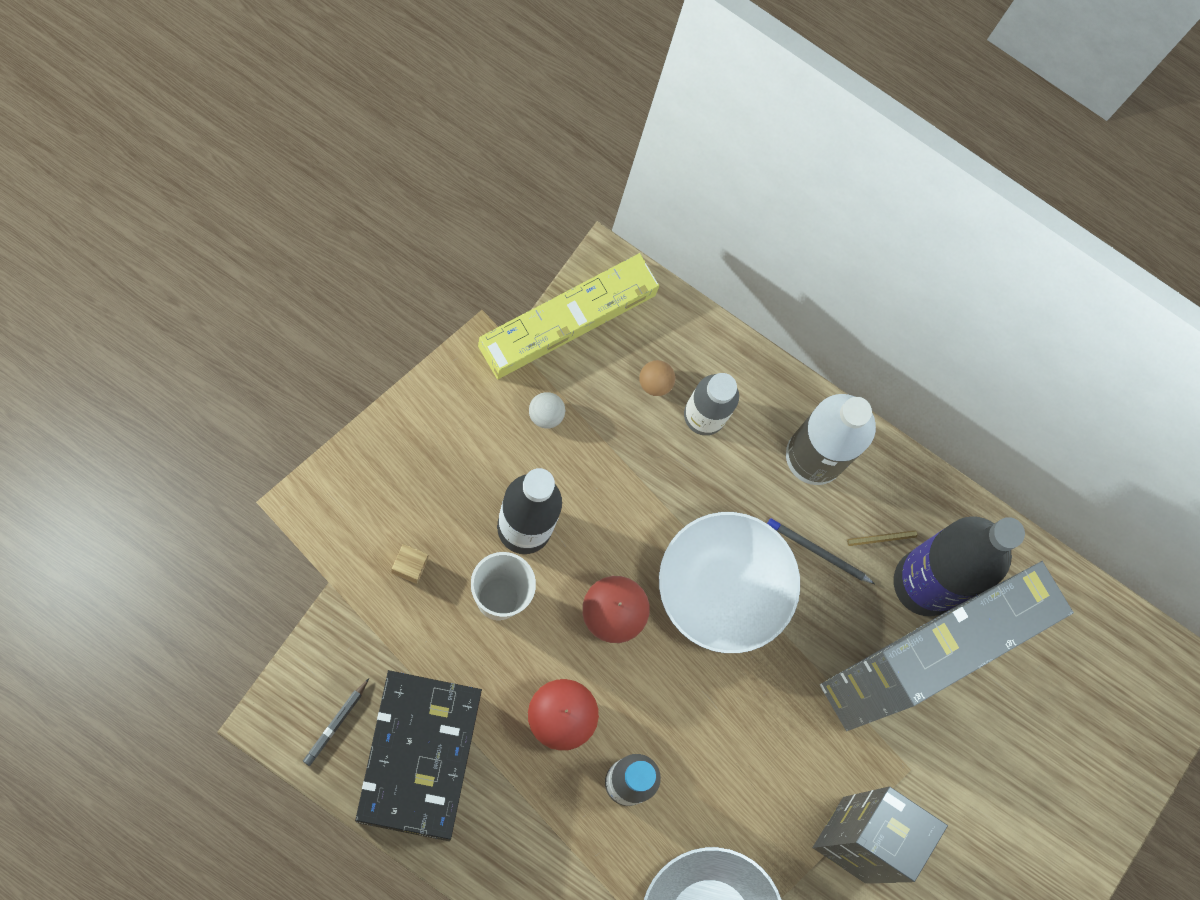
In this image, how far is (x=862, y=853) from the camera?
1.91 m

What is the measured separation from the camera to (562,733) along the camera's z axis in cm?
201.4

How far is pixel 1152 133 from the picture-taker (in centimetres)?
328.7

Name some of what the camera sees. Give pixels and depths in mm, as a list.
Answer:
- bottle [632, 780]: 1956 mm

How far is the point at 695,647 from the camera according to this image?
2.11 meters

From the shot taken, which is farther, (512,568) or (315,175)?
(315,175)

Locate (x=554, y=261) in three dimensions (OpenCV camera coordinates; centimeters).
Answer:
(-7.3, -30.2, 313.2)

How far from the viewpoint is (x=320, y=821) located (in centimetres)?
290.1

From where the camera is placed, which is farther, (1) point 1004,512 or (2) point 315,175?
(2) point 315,175

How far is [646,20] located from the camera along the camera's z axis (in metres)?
3.24

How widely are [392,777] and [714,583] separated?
0.41 m

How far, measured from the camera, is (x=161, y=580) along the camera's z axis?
2.96 metres

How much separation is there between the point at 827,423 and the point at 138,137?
1538 millimetres

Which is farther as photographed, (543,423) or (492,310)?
(492,310)

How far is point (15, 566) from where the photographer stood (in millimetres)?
2940

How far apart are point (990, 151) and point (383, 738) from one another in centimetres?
172.3

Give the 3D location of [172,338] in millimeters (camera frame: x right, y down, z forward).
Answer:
(-666, -174, 3042)

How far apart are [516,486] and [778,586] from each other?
337 millimetres
